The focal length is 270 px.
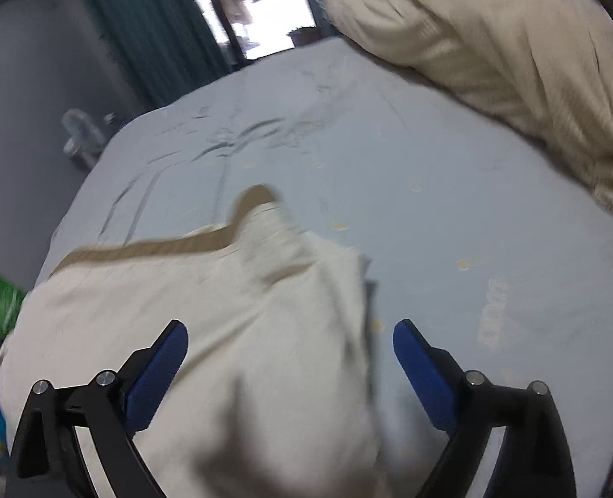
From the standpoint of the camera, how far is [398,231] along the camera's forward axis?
281 mm

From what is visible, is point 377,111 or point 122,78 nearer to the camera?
point 377,111

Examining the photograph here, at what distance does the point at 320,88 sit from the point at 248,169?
0.298 m

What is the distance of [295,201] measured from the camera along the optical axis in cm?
33.7

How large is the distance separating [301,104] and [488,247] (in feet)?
1.458

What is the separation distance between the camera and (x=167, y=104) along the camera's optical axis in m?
1.886

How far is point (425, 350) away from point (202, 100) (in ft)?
2.895

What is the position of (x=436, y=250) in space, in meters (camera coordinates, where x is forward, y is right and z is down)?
(0.256, 0.137, 0.002)

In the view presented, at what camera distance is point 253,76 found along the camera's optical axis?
2.291ft

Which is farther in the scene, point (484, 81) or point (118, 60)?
point (118, 60)

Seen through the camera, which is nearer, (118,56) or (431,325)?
(431,325)

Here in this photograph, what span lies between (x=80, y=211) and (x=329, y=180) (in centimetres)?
69.7

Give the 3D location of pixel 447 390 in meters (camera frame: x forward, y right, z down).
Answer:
(0.064, 0.043, 0.042)

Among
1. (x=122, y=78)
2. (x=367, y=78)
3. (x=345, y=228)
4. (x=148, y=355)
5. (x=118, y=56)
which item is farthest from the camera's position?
(x=122, y=78)

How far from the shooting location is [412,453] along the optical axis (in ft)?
0.464

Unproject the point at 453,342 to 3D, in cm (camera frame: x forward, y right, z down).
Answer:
(20.0, 13.2, 8.2)

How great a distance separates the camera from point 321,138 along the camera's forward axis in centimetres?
40.5

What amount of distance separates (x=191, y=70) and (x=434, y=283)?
2.388 metres

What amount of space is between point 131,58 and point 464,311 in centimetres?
263.3

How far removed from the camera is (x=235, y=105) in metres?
0.597

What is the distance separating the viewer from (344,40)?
2.251ft

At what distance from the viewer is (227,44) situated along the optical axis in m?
1.713

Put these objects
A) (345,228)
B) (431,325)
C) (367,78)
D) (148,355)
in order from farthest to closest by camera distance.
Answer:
(367,78) > (345,228) > (431,325) > (148,355)
